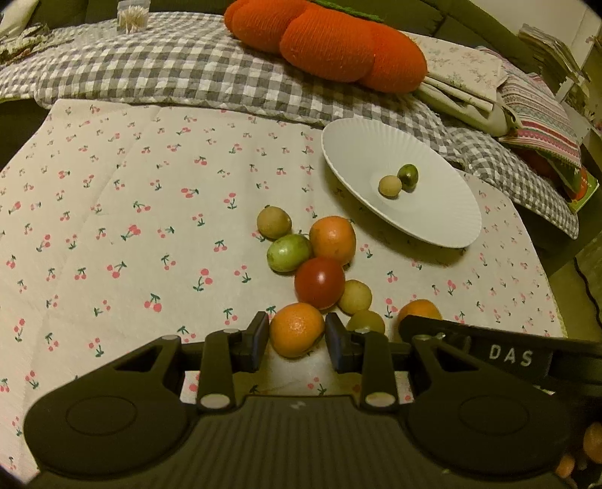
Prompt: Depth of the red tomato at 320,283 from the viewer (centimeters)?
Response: 19.0

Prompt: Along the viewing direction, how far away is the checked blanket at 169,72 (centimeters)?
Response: 29.1

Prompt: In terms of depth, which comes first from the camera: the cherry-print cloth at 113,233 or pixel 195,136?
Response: cherry-print cloth at 113,233

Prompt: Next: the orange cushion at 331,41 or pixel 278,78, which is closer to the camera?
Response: orange cushion at 331,41

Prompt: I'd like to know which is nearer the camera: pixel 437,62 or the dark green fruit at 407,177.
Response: dark green fruit at 407,177

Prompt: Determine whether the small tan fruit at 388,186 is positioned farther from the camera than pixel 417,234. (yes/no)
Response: Yes

